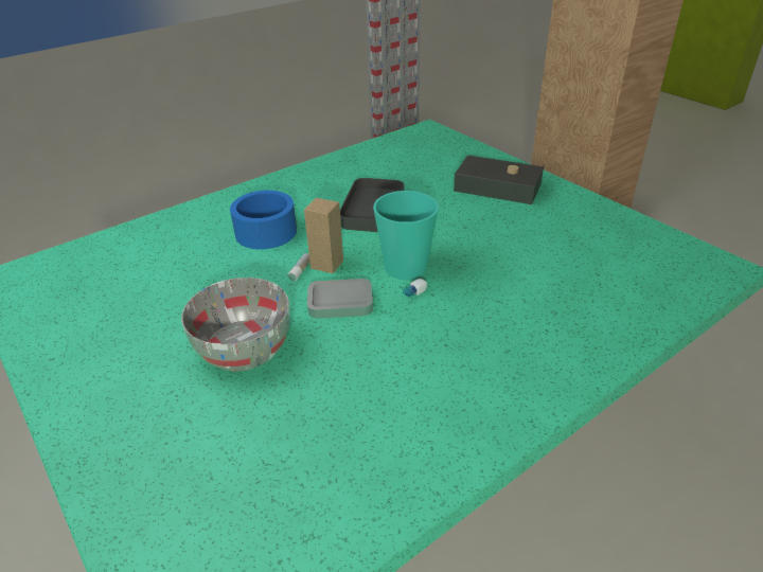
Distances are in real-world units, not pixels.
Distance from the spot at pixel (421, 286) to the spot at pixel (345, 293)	3.9 in
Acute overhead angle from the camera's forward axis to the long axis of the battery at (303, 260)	20°
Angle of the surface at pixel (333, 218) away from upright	0°
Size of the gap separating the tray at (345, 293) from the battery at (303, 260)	1.2 in
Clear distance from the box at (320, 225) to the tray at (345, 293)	1.3 in
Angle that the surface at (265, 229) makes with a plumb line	0°
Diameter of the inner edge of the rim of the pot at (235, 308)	4.7 in
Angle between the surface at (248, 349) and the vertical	3°
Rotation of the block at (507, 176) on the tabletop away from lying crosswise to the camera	23°
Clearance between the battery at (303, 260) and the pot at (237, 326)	3.2 in
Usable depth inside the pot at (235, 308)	2.2 in
